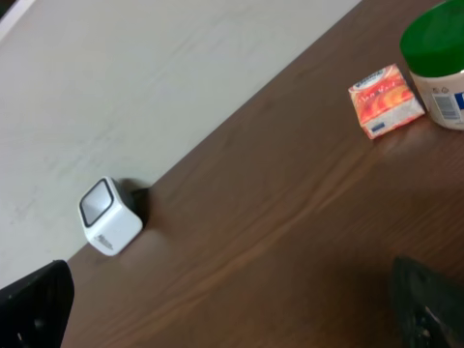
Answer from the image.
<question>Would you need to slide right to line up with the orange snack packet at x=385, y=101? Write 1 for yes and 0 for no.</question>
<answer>1</answer>
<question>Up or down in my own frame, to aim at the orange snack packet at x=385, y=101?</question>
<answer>Up.</answer>
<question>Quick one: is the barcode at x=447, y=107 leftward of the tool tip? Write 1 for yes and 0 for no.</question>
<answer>0</answer>
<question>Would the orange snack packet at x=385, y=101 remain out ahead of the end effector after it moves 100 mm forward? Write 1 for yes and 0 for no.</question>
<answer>1</answer>
